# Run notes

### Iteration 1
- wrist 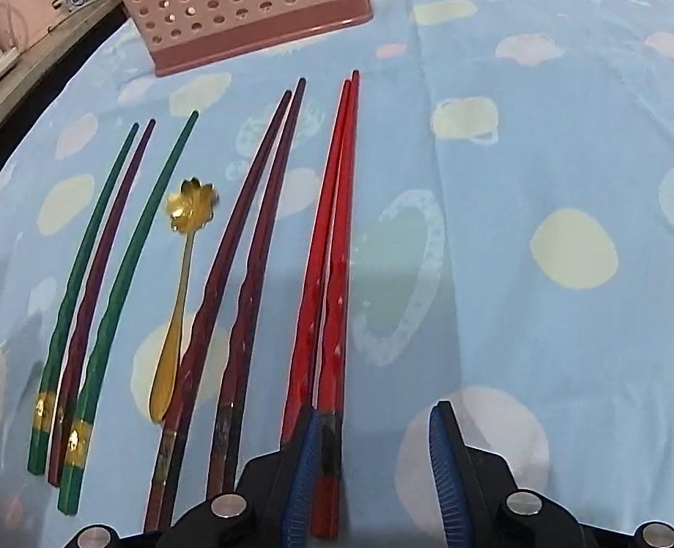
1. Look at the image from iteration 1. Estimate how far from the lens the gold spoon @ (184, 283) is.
It's roughly 19.2 centimetres from the lens.

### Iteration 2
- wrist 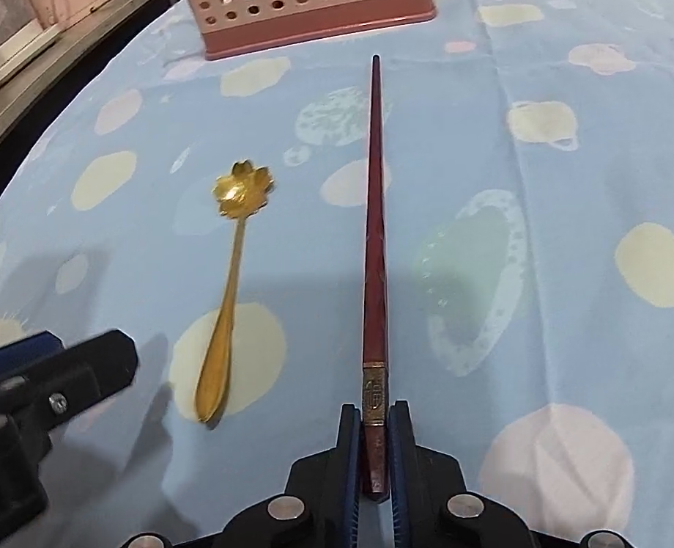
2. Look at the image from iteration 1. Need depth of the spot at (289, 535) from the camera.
The spot at (289, 535) sits about 7.3 centimetres away.
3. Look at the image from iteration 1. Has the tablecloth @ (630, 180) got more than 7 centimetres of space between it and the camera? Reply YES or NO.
YES
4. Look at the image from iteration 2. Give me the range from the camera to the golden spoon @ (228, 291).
Somewhere near 17.4 centimetres.
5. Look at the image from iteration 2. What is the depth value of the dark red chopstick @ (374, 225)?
It's roughly 16.7 centimetres from the lens.
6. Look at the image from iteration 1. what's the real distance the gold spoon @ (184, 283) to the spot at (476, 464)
I'd say 14.7 centimetres.
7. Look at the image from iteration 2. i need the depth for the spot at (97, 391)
About 11.0 centimetres.
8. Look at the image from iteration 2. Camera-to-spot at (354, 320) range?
About 15.1 centimetres.
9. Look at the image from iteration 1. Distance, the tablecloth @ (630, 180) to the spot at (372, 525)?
Somewhere around 16.8 centimetres.
